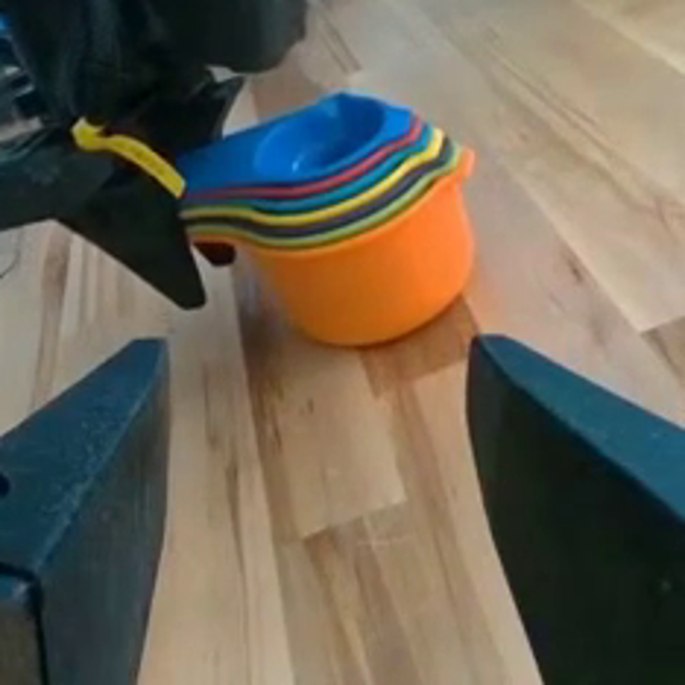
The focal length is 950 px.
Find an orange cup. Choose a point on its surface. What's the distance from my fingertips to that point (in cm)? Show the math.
Where the fingertips would meet: pixel (333, 377), depth ≈ 10.9 cm
Orange cup: pixel (361, 288), depth ≈ 34.1 cm
Ahead = object depth − fingertip depth = 34.1 − 10.9 = 23.2 cm
Right of the fingertips ≈ 3.2 cm
Down from the fingertips ≈ 0.7 cm
Distance = √(ahead² + right² + down²) = √(23.2² + 3.2² + 0.7²) = 23.4 cm
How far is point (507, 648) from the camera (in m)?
0.238
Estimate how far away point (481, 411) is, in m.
0.101
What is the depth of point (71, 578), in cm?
6.4
